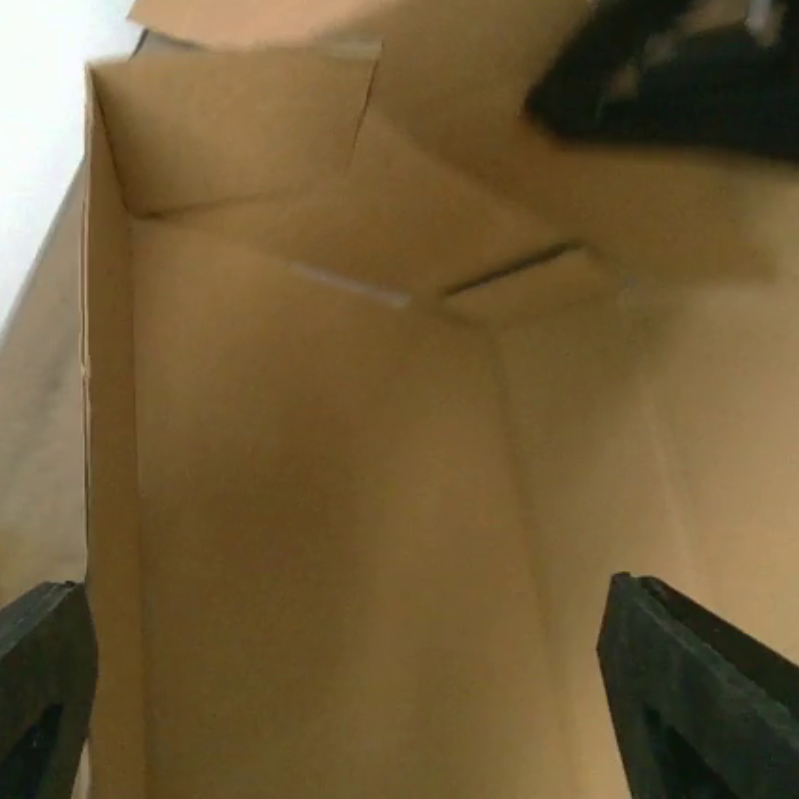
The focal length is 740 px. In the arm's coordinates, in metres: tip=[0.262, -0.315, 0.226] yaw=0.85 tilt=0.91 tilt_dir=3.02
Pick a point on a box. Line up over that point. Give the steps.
Box: pixel (435, 367)
Spot straight below the gripper: (698, 578)
Gap right in the picture: about -0.071 m
Gap up in the picture: about 0.076 m
Picture right, in the arm's axes = (cos(yaw), sin(yaw)) = (cos(0.85), sin(0.85)) = (0.660, 0.751)
Picture up, in the arm's axes = (-sin(yaw), cos(yaw)) = (-0.751, 0.660)
Move = gap right * picture right + gap up * picture up = -0.071 * (0.660, 0.751) + 0.076 * (-0.751, 0.660) = (-0.104, -0.003) m
Goal = tip + move = (0.262, -0.315) + (-0.104, -0.003) = (0.158, -0.318) m
Distance to move = sqrt((-0.104)^2 + (-0.003)^2) = 0.104 m
Lined up before moving (within 0.02 m)? 0.104 >= 0.02, so no
